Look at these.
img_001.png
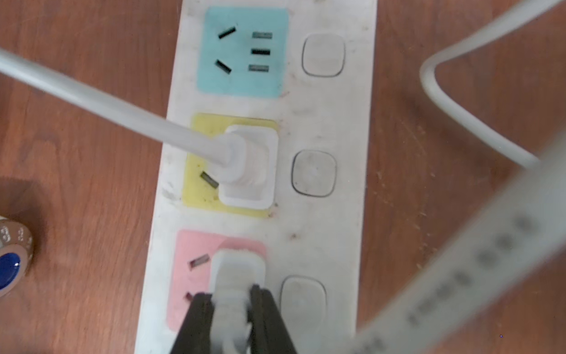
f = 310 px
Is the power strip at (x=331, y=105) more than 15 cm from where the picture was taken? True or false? False
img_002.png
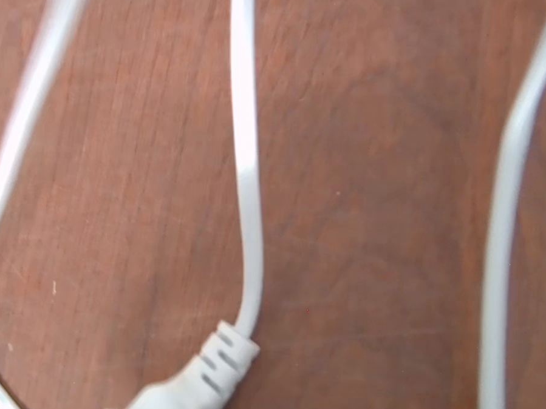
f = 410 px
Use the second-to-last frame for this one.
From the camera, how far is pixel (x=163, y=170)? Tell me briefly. It's roughly 10.6 cm from the lens.
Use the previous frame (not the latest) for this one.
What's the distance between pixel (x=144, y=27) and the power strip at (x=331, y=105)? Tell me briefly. Roughly 10.7 cm in a straight line.
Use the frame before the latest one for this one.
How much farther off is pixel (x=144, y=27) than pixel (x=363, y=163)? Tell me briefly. Estimated 3.3 cm.
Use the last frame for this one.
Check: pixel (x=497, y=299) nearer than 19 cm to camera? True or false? True
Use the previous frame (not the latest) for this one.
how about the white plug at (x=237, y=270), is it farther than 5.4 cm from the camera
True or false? True
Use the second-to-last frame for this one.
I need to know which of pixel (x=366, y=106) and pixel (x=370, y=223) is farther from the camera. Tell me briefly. Pixel (x=370, y=223) is farther.
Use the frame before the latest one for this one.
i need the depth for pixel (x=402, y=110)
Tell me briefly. Roughly 14.5 cm from the viewpoint.
